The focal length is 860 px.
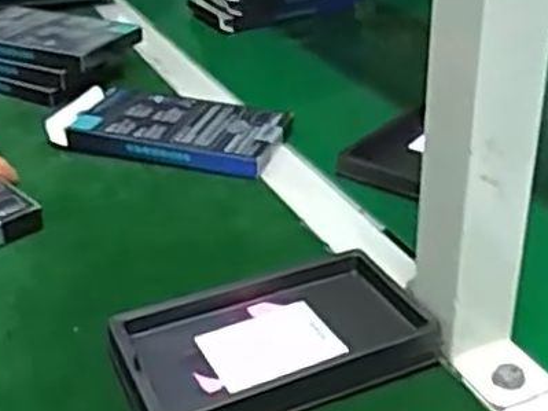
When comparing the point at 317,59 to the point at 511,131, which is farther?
the point at 317,59

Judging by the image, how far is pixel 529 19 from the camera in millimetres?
384

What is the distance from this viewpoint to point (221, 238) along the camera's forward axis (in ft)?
1.894

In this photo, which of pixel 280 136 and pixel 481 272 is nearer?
pixel 481 272

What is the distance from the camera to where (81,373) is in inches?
18.11

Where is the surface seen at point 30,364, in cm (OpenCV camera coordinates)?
(-13.4, 8.8, 47.2)

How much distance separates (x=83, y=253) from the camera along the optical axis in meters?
0.583

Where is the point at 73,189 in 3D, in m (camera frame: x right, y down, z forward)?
(-0.155, -0.013, 0.665)

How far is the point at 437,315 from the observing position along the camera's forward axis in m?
0.462

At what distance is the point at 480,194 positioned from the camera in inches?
16.52

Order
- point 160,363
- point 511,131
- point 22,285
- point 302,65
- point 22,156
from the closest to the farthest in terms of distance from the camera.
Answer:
point 511,131
point 160,363
point 22,285
point 22,156
point 302,65

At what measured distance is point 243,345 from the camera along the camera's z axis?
47.6 centimetres

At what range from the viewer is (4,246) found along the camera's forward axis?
0.583m

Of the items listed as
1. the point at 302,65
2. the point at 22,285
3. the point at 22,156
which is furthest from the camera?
the point at 302,65

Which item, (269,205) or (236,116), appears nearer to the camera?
(269,205)

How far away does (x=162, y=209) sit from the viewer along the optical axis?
0.634m

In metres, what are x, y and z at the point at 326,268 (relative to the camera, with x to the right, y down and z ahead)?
(0.032, 0.038, 0.520)

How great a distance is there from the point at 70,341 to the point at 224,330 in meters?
0.088

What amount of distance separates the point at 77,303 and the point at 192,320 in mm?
82

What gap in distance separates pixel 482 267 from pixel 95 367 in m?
0.211

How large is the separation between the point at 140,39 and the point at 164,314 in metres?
0.438

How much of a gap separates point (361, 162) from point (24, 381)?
0.308 meters

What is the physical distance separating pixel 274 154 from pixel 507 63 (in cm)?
32.6
